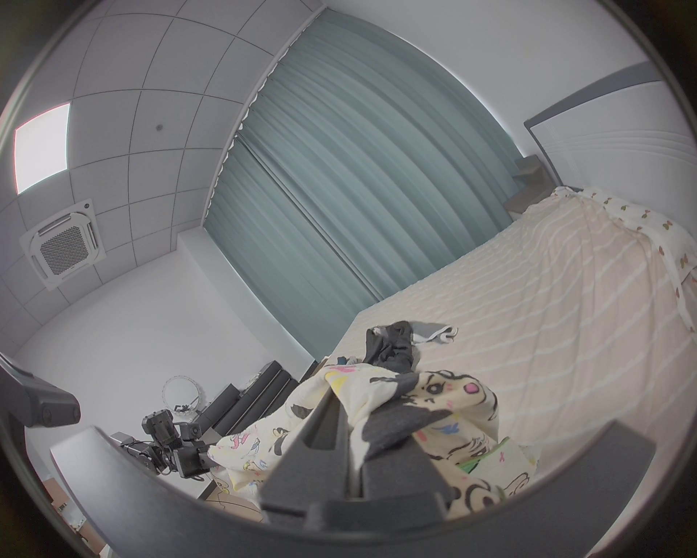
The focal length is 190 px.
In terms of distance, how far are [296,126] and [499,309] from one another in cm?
205.3

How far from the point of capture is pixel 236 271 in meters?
2.665

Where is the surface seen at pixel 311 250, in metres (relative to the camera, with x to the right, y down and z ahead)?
(-0.390, -0.298, 1.959)

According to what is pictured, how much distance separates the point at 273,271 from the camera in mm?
2327

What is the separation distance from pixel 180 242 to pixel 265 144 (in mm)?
2030

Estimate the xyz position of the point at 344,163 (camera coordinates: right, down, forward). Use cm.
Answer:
(-3.2, -98.6, 145.6)

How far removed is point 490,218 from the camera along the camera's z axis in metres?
1.211

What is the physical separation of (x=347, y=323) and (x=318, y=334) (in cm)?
54.3

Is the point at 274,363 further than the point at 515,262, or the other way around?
the point at 274,363

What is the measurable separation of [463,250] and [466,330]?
100.0cm

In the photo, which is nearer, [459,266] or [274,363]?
[459,266]

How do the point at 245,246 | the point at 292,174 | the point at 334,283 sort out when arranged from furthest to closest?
the point at 245,246 > the point at 334,283 > the point at 292,174

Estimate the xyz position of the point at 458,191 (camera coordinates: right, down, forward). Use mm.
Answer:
(837, -662, 1228)

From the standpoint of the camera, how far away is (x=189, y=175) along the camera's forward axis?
5.460 feet

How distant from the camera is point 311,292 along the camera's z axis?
2.220 metres

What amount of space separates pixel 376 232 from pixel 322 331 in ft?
4.938

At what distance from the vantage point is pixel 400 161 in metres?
1.291

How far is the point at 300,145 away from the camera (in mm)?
1509

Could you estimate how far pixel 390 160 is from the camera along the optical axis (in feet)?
4.309

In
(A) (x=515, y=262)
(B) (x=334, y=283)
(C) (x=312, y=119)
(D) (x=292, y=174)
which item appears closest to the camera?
(A) (x=515, y=262)

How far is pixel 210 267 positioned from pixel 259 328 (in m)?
1.170

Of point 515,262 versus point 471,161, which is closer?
point 515,262

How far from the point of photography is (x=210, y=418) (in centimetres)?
146.1
